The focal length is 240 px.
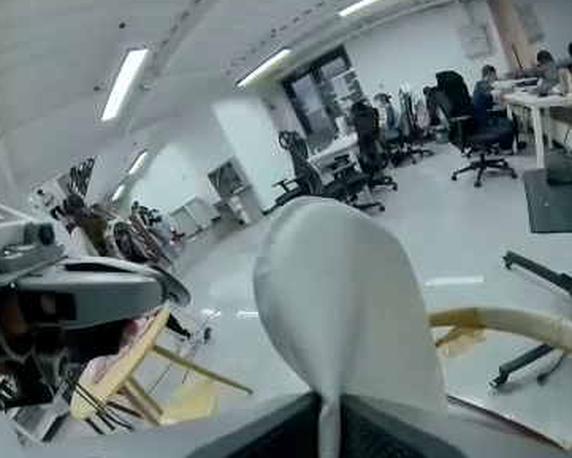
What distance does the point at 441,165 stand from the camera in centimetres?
289.9

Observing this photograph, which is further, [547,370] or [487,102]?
[487,102]

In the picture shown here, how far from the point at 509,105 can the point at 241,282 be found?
3791 mm

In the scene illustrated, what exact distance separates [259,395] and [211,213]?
4546 mm

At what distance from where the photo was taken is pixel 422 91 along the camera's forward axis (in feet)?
13.937

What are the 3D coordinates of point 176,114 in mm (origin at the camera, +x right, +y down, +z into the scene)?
(-2095, -2194, 4443)

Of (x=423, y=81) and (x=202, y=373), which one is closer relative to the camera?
(x=202, y=373)

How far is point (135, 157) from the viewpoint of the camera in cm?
510.2

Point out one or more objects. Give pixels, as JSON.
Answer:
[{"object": "fabric", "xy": [335, 297]}]

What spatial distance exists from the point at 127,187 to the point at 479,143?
6648 mm

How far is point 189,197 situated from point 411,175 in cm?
437.0

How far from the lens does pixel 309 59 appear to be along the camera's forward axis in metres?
4.976

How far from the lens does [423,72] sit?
4.054 meters

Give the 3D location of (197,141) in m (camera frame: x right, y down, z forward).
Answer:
(-1.689, -1.669, 4.566)

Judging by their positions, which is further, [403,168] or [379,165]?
[403,168]

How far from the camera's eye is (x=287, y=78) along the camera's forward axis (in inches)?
213.76

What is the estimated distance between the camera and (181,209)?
5.356 m

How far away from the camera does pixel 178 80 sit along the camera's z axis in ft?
11.264
